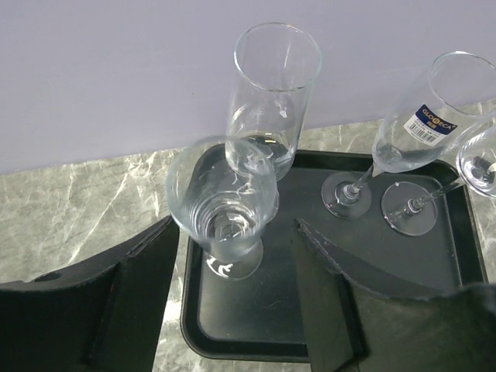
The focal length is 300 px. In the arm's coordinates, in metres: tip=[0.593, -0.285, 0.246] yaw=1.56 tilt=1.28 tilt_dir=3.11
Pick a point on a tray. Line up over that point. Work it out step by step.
Tray: pixel (246, 319)
Spot straight below the gripper: (228, 276)
Offset right in the picture ≈ 0.022 m
Offset up in the picture ≈ -0.046 m
Picture right, in the arm's axes = (cos(yaw), sin(yaw)) = (cos(1.56), sin(1.56)) = (0.011, 1.000)
Picture up, in the arm's axes = (-sin(yaw), cos(yaw)) = (-1.000, 0.011)
Move = offset right × picture right + offset up × picture up = 0.022 × (0.011, 1.000) + (-0.046) × (-1.000, 0.011) = (0.046, 0.021) m
Target = tip + move = (0.593, -0.285) + (0.046, 0.021) = (0.639, -0.264) m
Length of the move = √(0.046² + 0.021²) = 0.051 m
Lined up before the move (within 0.02 m)? 0.051 ≥ 0.02, so no
